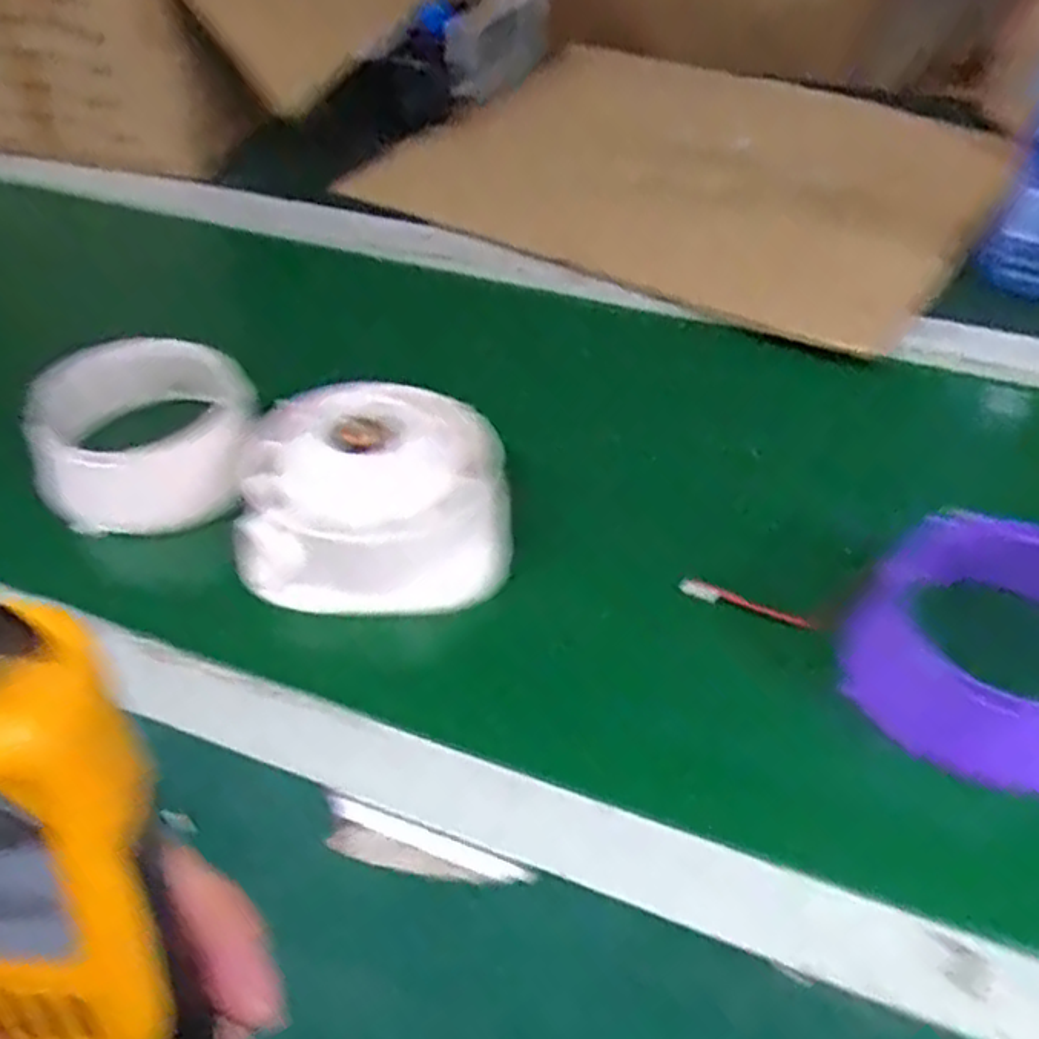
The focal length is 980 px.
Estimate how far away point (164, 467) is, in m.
0.55
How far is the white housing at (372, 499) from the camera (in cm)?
53.0
